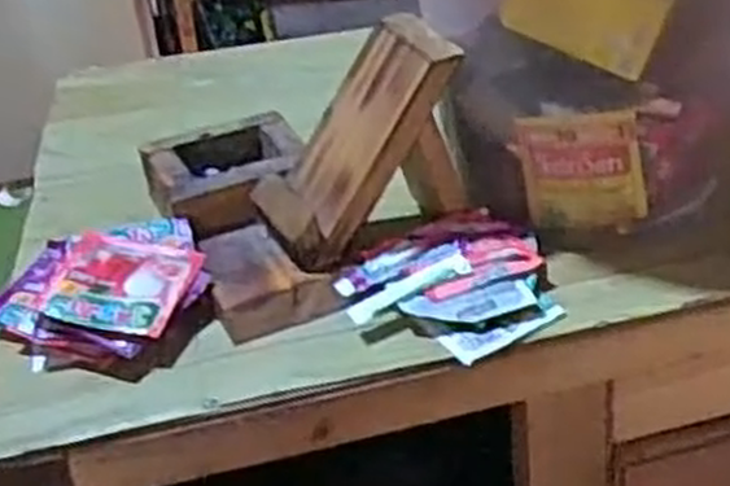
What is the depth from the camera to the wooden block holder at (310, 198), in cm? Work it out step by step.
Opposite edges: (158, 210), (460, 48)
True span across the view: about 21.0 cm
Span in pixels = sqrt((460 - 158)^2 + (210 - 48)^2) = 343 px
Focal length: about 1040 px
Depth = focal length * true span / span in pixels = 1040 * 21.0 / 343 = 63.7 cm
